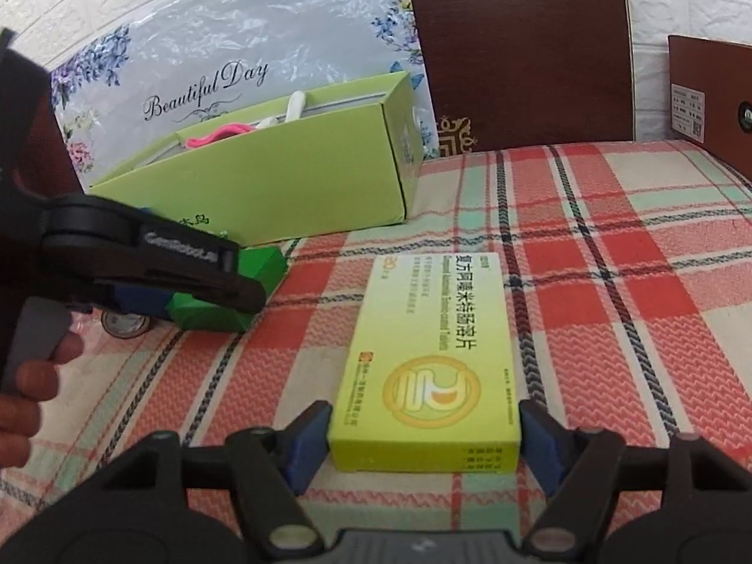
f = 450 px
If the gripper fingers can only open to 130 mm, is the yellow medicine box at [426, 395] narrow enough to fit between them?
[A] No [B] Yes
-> B
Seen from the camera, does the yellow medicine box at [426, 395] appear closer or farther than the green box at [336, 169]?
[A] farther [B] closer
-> B
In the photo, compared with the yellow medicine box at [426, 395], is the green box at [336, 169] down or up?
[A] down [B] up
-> B
